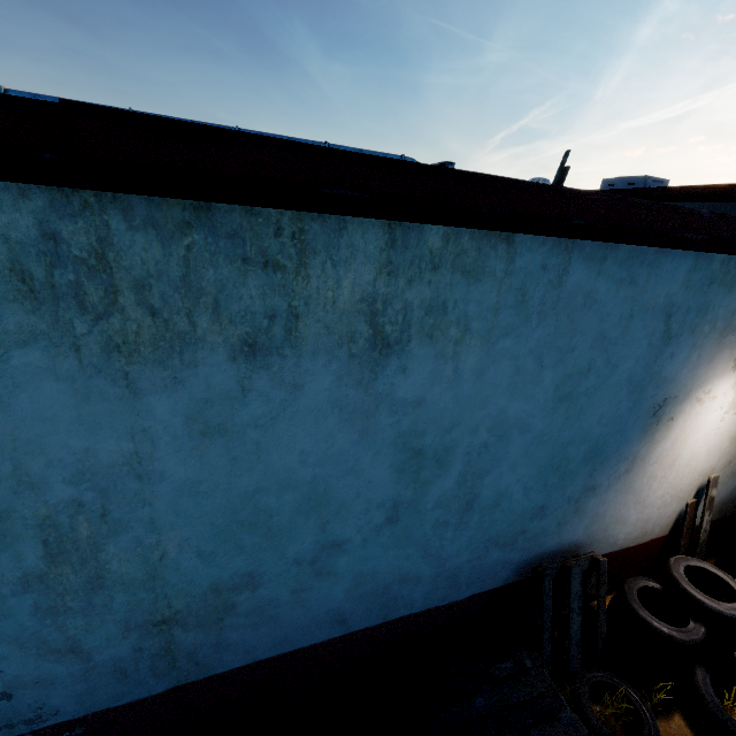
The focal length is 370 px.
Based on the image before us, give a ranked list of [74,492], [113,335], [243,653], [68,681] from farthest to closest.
1. [243,653]
2. [68,681]
3. [74,492]
4. [113,335]

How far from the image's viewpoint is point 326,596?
109 inches

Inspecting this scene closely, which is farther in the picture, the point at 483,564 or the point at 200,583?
the point at 483,564

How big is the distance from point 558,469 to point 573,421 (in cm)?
48

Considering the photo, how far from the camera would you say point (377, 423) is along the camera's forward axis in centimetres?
232

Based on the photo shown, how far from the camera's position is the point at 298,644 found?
2.87m

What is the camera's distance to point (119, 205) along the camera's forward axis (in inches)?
58.1

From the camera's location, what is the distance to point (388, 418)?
7.66 feet

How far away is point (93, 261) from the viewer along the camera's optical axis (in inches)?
59.7

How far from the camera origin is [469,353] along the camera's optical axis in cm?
236

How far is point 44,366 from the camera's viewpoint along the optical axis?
5.23 ft

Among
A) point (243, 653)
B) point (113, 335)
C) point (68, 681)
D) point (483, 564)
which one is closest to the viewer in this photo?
point (113, 335)

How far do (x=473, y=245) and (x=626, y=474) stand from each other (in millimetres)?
2977

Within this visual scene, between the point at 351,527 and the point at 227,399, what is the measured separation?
51.7 inches

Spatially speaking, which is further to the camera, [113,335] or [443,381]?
[443,381]

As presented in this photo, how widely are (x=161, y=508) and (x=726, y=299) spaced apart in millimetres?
4461

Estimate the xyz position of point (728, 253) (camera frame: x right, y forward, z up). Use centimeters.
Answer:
(271, 277, 86)

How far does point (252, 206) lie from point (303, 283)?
0.41m

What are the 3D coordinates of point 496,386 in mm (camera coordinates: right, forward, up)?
(889, 2551, -132)

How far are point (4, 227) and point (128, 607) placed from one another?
2.13m

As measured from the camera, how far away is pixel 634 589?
3.77 m

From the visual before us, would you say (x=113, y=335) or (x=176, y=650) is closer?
(x=113, y=335)

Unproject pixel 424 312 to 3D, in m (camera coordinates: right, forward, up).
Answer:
(0.33, 2.13, 0.32)
